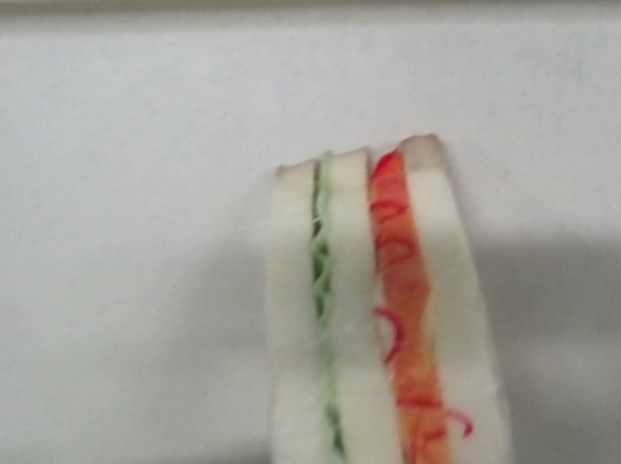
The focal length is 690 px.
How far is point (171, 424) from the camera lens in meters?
0.21

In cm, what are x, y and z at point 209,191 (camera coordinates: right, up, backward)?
(-2.8, 1.1, -20.5)

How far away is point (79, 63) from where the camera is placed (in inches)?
8.03

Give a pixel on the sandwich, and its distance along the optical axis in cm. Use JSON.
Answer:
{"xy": [387, 448], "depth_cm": 13.0}

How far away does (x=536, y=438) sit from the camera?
20.3 centimetres

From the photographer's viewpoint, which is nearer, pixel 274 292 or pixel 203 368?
pixel 274 292

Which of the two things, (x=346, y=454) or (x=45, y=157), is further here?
(x=45, y=157)

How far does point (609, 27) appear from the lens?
0.19 m

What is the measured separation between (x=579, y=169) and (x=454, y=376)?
0.09 meters

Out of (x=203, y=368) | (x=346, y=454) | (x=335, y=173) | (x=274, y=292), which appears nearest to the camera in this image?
(x=346, y=454)

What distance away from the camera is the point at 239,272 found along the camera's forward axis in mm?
206

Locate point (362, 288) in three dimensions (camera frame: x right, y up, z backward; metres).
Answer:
(0.012, -0.013, -0.156)

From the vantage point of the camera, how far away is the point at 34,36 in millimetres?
204

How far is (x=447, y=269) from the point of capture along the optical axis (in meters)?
0.15

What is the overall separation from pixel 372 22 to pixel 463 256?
77mm

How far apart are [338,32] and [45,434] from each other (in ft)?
0.49

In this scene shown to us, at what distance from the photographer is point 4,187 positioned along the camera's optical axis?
0.21 meters
